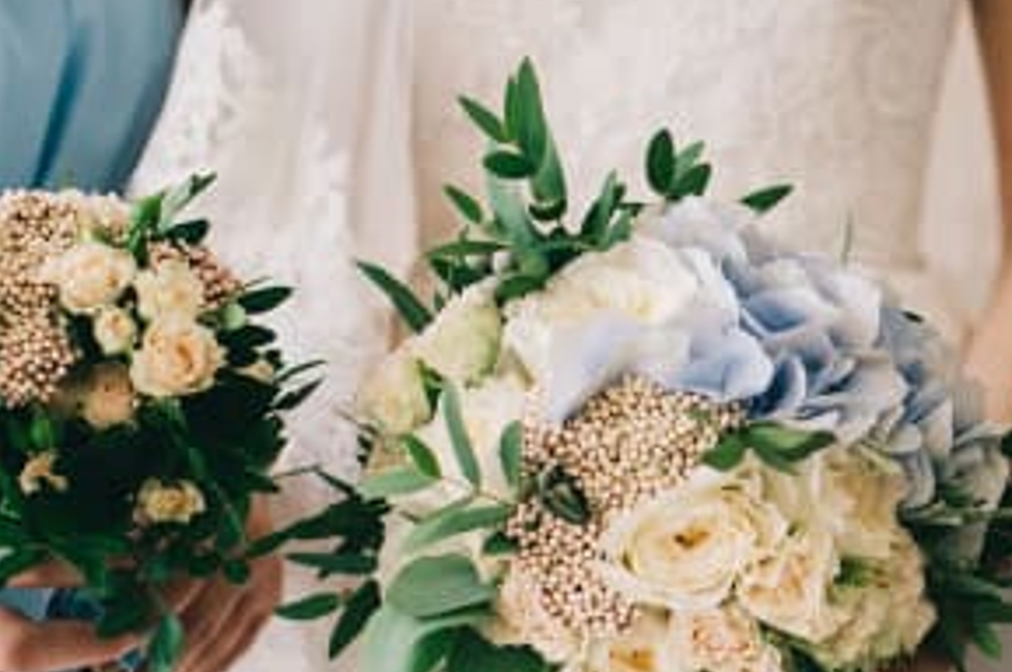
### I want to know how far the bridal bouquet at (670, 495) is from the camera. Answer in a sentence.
It's roughly 1038 millimeters from the lens.

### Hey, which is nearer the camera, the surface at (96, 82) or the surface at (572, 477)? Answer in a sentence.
The closer one is the surface at (572, 477).

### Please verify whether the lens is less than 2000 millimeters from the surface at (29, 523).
Yes.

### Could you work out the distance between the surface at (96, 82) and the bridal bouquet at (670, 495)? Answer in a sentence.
My estimate is 446 millimeters.

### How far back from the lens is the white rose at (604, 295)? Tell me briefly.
1086 millimeters from the camera.

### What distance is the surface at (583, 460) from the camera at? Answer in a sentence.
It's 1057 millimeters away.

